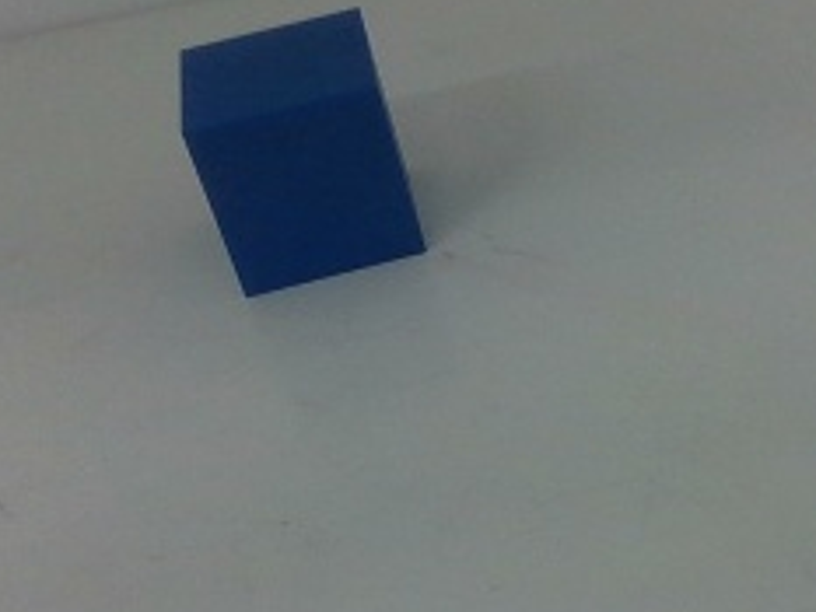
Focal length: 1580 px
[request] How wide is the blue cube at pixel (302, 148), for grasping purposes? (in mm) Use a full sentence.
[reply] The width across the blue cube at pixel (302, 148) works out to 51mm.
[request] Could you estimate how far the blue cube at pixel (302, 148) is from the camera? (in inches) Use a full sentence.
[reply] The depth of the blue cube at pixel (302, 148) is 16.2in.
